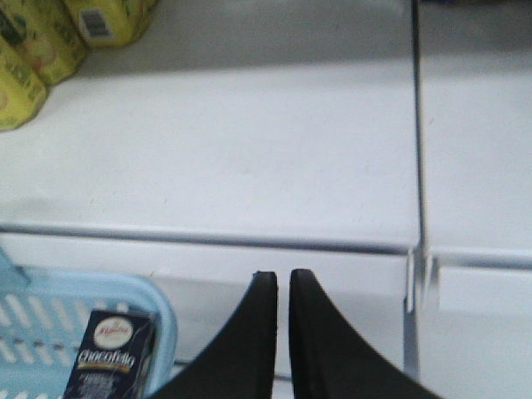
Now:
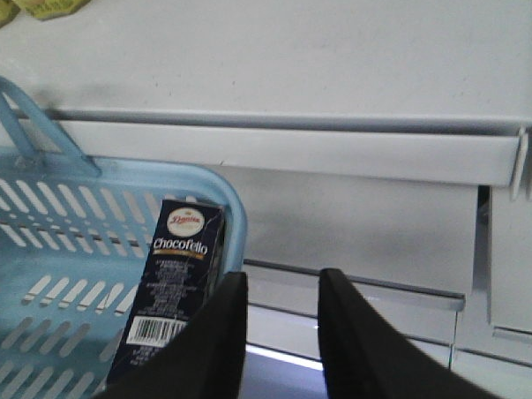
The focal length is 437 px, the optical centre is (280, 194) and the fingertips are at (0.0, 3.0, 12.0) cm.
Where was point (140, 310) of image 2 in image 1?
out of view
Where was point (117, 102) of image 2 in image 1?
[52, 216]
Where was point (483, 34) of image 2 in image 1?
[376, 168]
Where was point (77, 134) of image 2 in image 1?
[8, 246]
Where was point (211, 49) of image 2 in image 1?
[146, 170]
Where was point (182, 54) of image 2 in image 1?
[119, 173]
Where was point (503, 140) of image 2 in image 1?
[395, 260]
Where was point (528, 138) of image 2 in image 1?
[413, 258]
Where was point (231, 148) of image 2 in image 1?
[161, 260]
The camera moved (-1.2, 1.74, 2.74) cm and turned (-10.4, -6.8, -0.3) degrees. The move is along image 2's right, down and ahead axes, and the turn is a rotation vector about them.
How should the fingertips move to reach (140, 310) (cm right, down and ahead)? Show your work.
Same point in image 1: out of view, so can't triangulate
Depth by eye ~ 24.6 cm
Right of the camera = (x - centre x) * depth / focal length = (140 - 280) * 24.6 / 437 = -7.9 cm
Down from the camera = (y - centre y) * depth / focal length = (310 - 194) * 24.6 / 437 = 6.5 cm
Offset = (right, down, depth) - fingertips = (-7.9, 6.5, 24.6) - (0.0, 3.0, 12.0) = (-7.9, 3.5, 12.6) cm
Between the fingers? no
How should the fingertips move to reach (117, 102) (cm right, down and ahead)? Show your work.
Same point in image 1: (52, 216)
Lens distortion: small
With the camera's turn undone = (52, 216) rotated by (10.4, 6.8, 0.3) degrees = (113, 136)
Shift in y = 136 - 102 = 34 px
Pixels from centre = 136 - 194 = -58 px
Depth = (focal length * move down - pixels from centre * move ahead) / shift = (437 * 1.74 - (-58) * 2.74) / 34 = (760.38 - (-158.92)) / 34 = 919.3 / 34 = 27.0 cm
Right of the camera = (x - centre x) * depth / focal length = (117 - 280) * 27.0 / 437 = -10.1 cm
Down from the camera = (y - centre y) * depth / focal length = (102 - 194) * 27.0 / 437 = -5.7 cm
Offset = (right, down, depth) - fingertips = (-10.1, -5.7, 27.0) - (0.0, 3.0, 12.0) = (-10.1, -8.7, 15.0) cm
Between the fingers? no
